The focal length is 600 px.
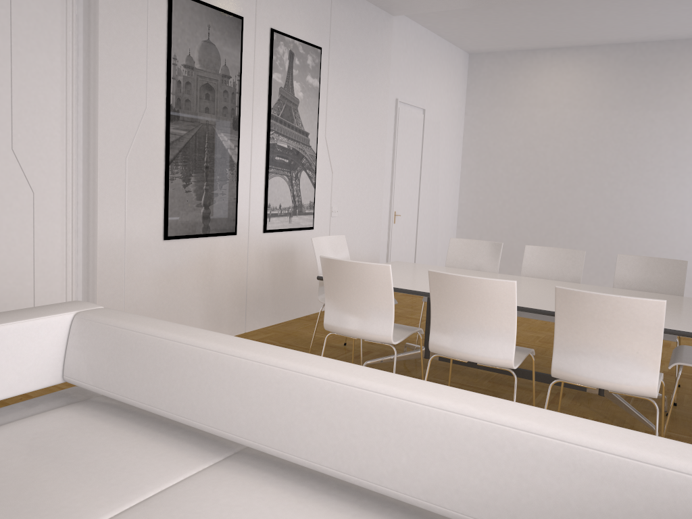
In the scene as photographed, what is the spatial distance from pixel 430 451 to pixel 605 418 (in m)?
2.73

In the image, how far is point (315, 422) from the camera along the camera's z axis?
1.60 m

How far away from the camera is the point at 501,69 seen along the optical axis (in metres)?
9.33

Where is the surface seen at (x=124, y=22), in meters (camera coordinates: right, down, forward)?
(-1.46, -1.47, 3.93)

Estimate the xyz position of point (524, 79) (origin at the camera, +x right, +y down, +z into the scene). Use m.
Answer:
(2.73, -2.56, 9.16)

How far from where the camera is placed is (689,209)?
8.13 metres

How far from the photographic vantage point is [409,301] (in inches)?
279

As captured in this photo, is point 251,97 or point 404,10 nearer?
point 251,97

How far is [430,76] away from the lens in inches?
332

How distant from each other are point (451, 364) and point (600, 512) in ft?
8.12

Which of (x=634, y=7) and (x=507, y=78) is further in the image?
(x=507, y=78)

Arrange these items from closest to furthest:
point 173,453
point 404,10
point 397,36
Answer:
point 173,453 → point 404,10 → point 397,36

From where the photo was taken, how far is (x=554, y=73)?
892cm

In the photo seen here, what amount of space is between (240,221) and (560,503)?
4126mm

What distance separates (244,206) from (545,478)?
13.5 feet

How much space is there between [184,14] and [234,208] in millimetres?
1531

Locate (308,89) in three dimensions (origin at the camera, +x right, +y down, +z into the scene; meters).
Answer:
(-0.36, -1.50, 5.70)

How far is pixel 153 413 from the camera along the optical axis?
212 centimetres

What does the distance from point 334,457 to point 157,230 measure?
10.4ft

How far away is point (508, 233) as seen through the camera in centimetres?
944

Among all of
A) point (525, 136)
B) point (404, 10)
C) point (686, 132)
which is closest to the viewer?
point (404, 10)

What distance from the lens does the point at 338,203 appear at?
21.0 feet

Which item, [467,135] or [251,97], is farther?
[467,135]
